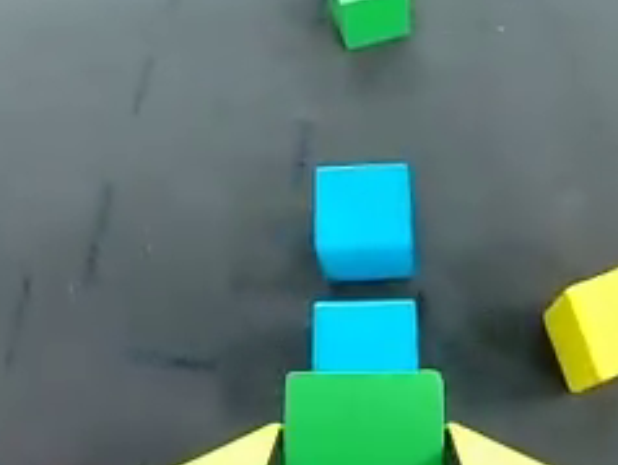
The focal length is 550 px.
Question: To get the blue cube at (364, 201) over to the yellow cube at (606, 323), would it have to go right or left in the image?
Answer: right

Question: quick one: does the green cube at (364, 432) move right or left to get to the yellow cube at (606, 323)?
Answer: right

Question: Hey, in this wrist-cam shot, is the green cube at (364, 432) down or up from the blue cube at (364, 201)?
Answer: down

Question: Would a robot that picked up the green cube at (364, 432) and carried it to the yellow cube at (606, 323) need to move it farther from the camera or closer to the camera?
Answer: farther

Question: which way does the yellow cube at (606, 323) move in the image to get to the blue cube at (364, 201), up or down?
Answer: up

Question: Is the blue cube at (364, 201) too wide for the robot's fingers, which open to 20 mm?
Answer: yes

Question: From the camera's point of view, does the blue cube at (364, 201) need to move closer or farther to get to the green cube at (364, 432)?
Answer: closer

